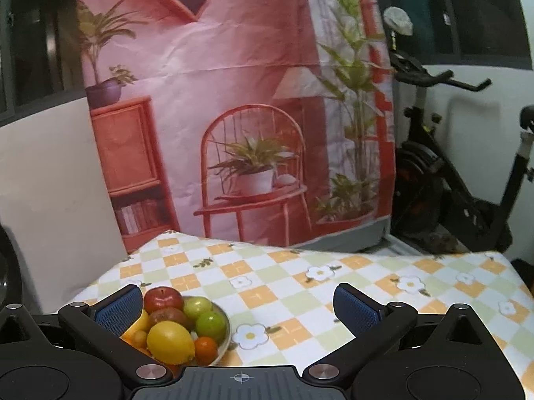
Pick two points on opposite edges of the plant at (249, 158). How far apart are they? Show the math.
Actual size ≈ 13.7 cm
Endpoints: (245, 136), (252, 173)
Size in pixels = √((252 - 245)² + (173 - 136)²) = 38 px
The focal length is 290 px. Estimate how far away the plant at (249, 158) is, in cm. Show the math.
Distance from the camera = focal length × actual size / size in pixels = 290 × 13.7 / 38 = 104.6 cm
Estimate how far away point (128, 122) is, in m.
0.88
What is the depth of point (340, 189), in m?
1.22
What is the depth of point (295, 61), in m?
0.97
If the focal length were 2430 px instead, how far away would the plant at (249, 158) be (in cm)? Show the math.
Distance from the camera = focal length × actual size / size in pixels = 2430 × 13.7 / 38 = 876.1 cm
